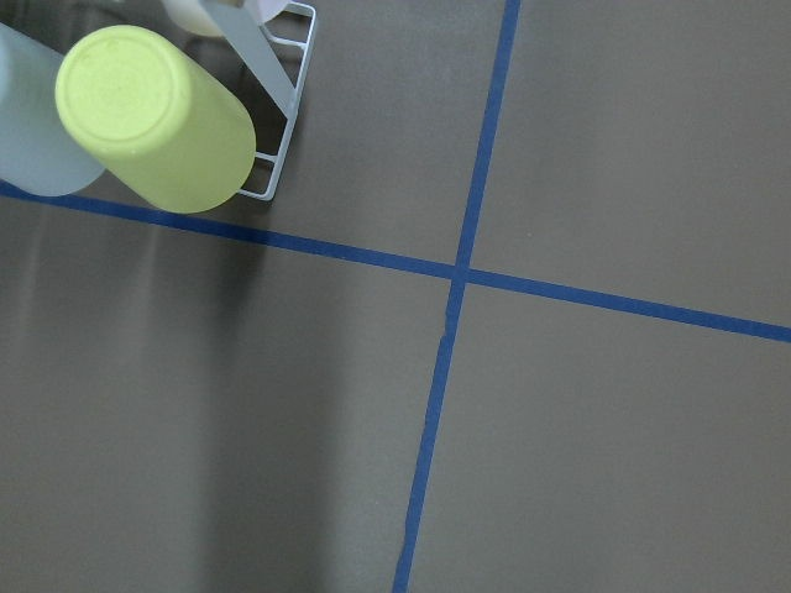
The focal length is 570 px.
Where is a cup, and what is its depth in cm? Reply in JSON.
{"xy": [155, 117], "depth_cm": 23.4}
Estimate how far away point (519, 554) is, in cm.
39.6
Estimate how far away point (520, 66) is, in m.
0.39
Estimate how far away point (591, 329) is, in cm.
39.2
